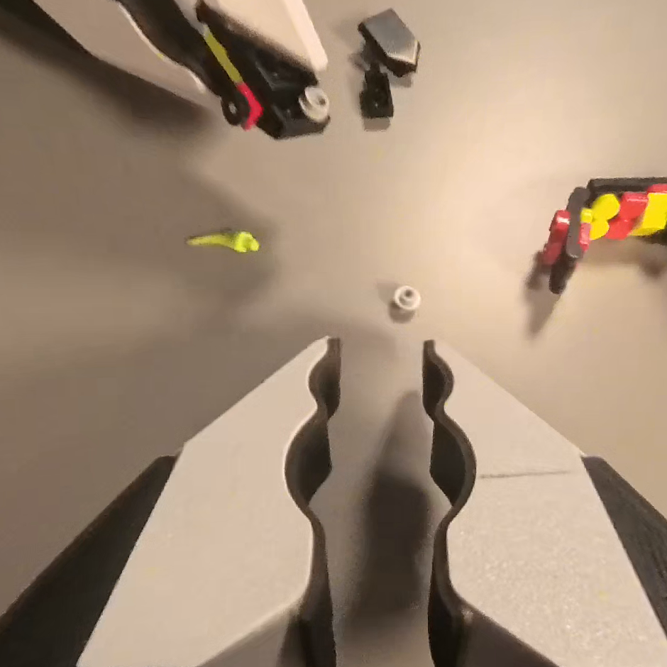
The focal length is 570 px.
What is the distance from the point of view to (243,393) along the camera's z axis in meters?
0.159

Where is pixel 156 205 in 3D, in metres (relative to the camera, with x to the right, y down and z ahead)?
(-0.053, -0.037, 0.186)

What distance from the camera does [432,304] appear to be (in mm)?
171

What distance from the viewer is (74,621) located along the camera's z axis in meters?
0.069

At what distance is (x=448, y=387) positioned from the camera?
0.369 ft

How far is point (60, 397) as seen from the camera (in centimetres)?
15.9

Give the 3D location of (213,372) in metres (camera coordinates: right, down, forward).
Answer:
(-0.032, 0.012, 0.162)

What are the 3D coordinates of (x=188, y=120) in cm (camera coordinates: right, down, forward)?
(-4.6, -6.7, 20.1)

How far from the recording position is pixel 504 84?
0.688 feet

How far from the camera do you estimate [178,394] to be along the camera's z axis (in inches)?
6.27

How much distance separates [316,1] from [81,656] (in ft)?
0.740

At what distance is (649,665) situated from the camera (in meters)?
0.057

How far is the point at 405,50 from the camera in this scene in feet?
0.673
